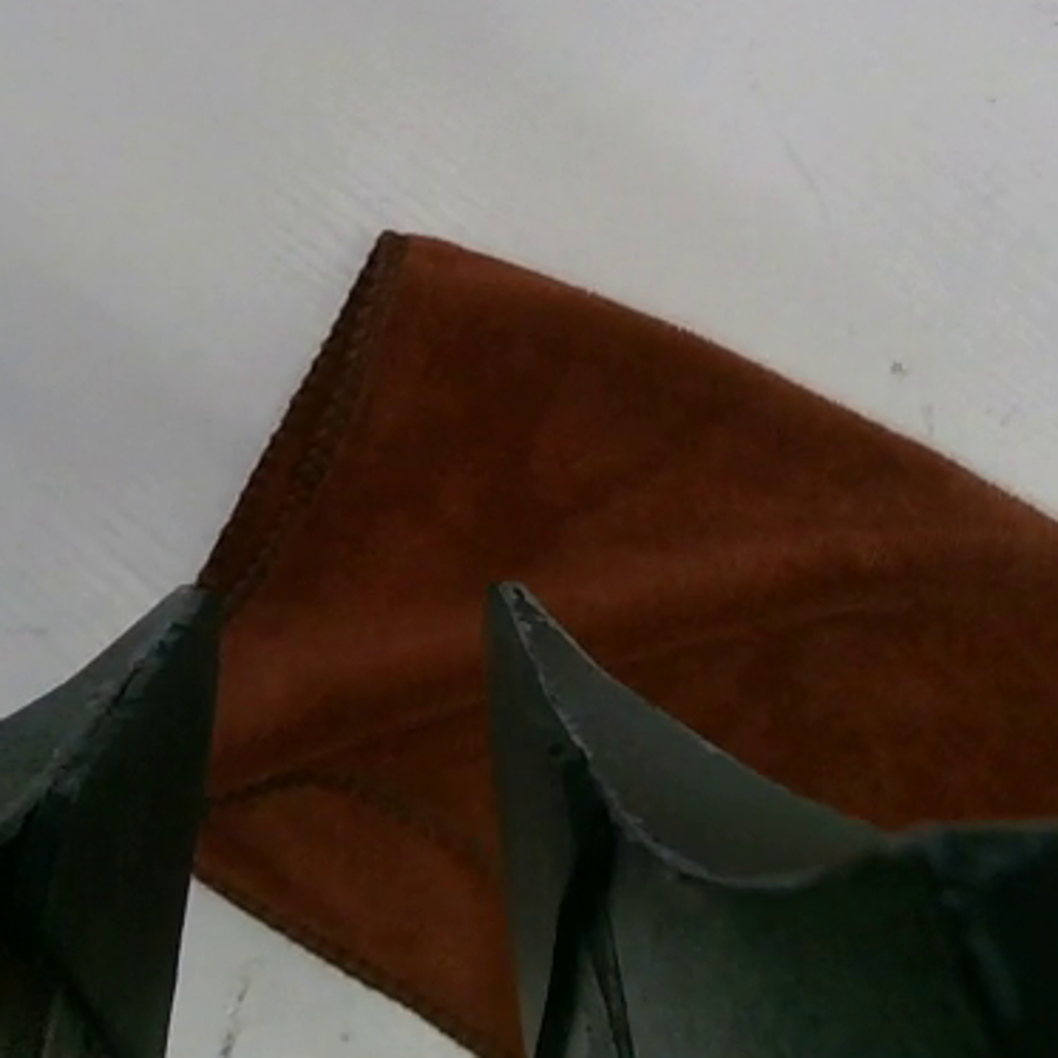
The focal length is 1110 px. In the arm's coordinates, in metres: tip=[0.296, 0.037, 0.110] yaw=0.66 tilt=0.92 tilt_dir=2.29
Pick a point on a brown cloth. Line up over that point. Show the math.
Brown cloth: pixel (843, 608)
Going straight down, the gripper lands at: (404, 565)
Error right in the picture ~ 0.091 m
Error up in the picture ~ -0.008 m
Picture right, in the arm's axes = (cos(yaw), sin(yaw)) = (cos(0.66), sin(0.66)) = (0.790, 0.613)
Picture up, in the arm's axes = (-sin(yaw), cos(yaw)) = (-0.613, 0.790)
Move = error right * picture right + error up * picture up = 0.091 * (0.790, 0.613) + (-0.008) * (-0.613, 0.790) = (0.077, 0.049) m
Goal = tip + move = (0.296, 0.037) + (0.077, 0.049) = (0.373, 0.086) m
Length of the move = sqrt(0.077**2 + 0.049**2) = 0.091 m
Lined up already (within 0.02 m)? 0.091 >= 0.02, so no
